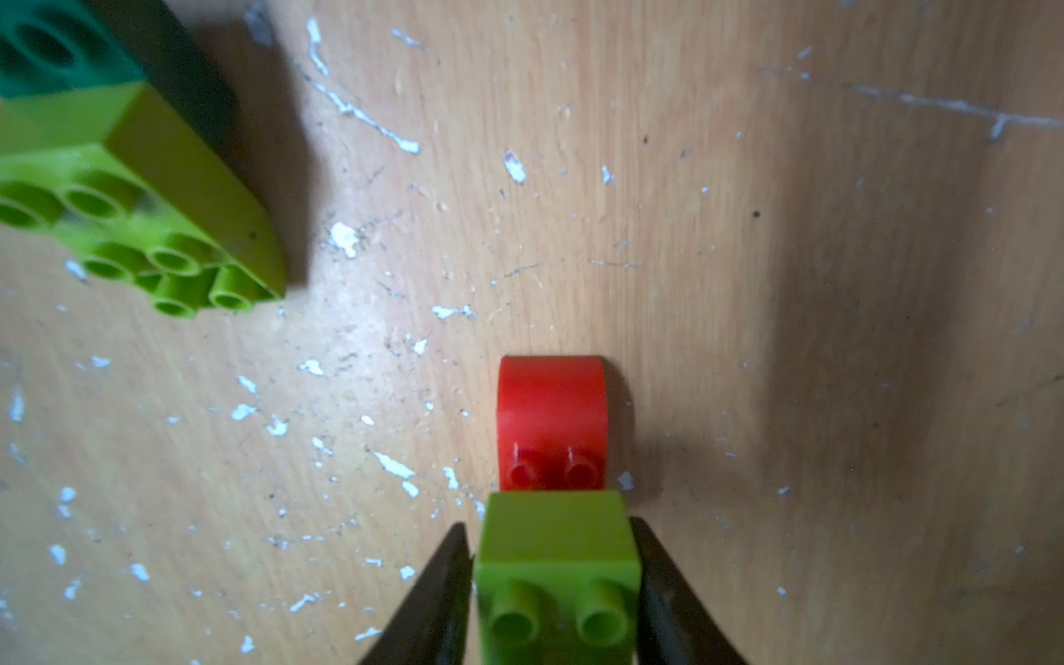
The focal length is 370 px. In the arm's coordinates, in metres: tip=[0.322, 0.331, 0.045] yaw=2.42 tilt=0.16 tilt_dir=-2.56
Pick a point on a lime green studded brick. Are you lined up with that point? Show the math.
Lime green studded brick: pixel (112, 178)
Spot straight below the gripper: (541, 541)
Gap right in the image ≈ -0.082 m
Gap up in the image ≈ 0.081 m
Image right, in the arm's axes = (cos(yaw), sin(yaw)) = (cos(2.42), sin(2.42)) = (-0.751, 0.661)
Image up, in the arm's axes = (-sin(yaw), cos(yaw)) = (-0.661, -0.751)
Move = gap right × image right + gap up × image up = -0.082 × (-0.751, 0.661) + 0.081 × (-0.661, -0.751) = (0.008, -0.115) m
Goal = tip + move = (0.322, 0.331) + (0.008, -0.115) = (0.330, 0.216) m
Length of the move = √(0.008² + (-0.115)²) = 0.115 m
Lined up (within 0.02 m)? 0.115 ≥ 0.02, so no
